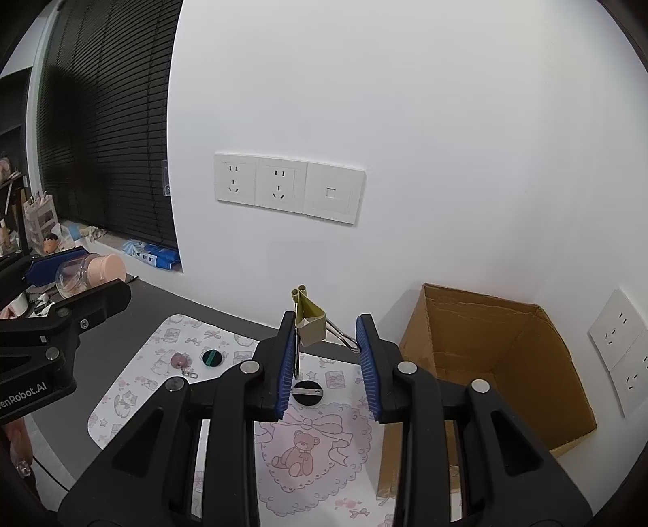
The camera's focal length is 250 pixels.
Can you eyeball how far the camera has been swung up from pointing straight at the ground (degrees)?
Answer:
57 deg.
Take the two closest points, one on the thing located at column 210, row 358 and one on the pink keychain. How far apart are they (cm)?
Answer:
3.1 cm.
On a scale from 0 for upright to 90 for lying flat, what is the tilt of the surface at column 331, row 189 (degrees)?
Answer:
1 deg.
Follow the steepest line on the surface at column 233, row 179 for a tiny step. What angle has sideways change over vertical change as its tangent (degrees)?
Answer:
1 deg.
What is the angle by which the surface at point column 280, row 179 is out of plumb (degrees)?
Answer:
0 deg.
